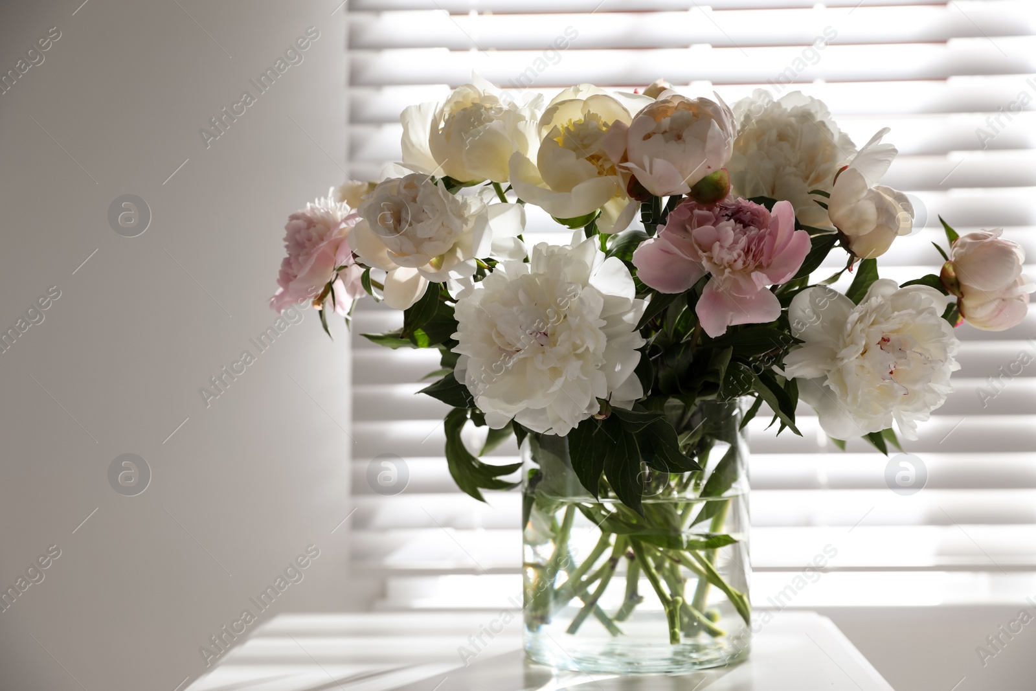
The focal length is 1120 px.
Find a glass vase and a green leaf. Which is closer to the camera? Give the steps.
Glass vase: at (640, 557), depth: about 90.6 cm
Green leaf: at (469, 463), depth: about 102.2 cm
Comparison: 90.6 < 102.2
Answer: glass vase
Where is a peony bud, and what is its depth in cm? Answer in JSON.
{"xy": [869, 202], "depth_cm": 79.7}
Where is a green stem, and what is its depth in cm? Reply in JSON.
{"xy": [551, 571], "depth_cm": 93.1}
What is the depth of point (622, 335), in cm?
78.8
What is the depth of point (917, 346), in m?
0.780
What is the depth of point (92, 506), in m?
1.398
